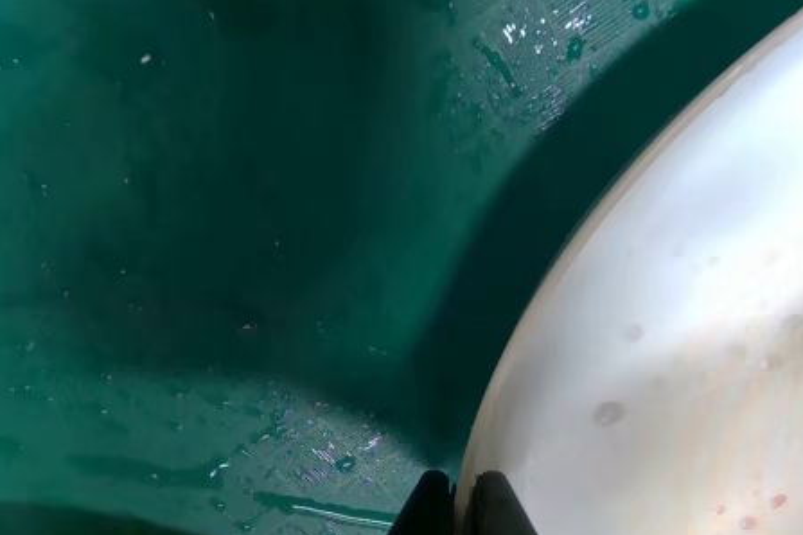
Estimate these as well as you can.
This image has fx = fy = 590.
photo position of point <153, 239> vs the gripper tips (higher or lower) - higher
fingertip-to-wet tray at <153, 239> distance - 6.1 cm
